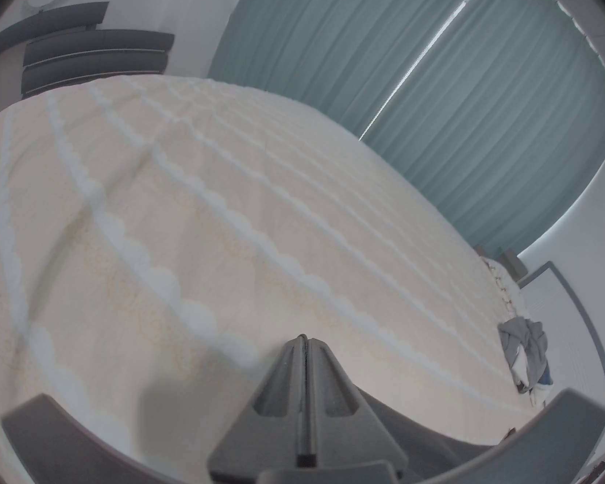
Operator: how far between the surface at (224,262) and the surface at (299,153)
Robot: 26.3 cm.
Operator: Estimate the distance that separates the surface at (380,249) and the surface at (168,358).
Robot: 25.2 cm.
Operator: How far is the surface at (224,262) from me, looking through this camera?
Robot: 12.4 cm.
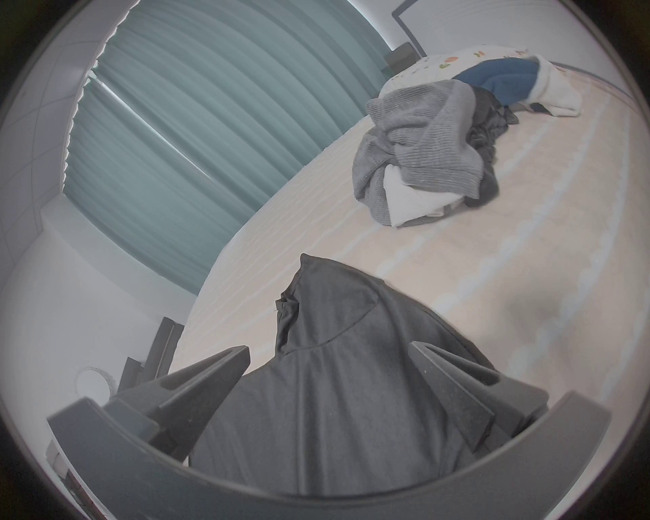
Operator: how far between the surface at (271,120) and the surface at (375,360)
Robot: 148.3 cm.
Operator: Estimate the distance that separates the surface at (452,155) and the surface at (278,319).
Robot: 29.9 cm.
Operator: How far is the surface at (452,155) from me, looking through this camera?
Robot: 12.7 cm.
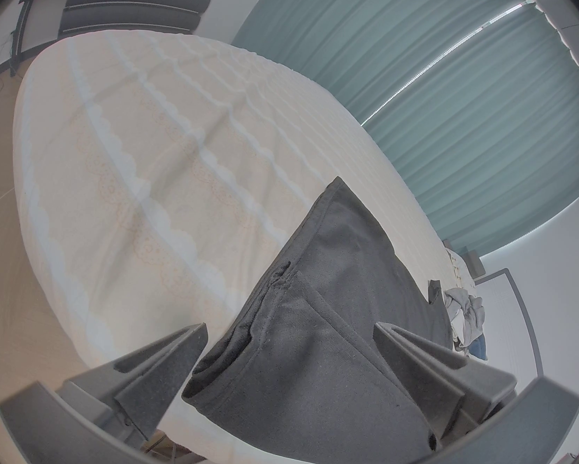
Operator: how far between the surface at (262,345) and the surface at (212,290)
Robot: 5.1 cm.
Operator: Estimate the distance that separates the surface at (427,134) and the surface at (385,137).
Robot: 34.8 cm.
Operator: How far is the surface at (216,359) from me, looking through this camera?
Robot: 9.3 cm.
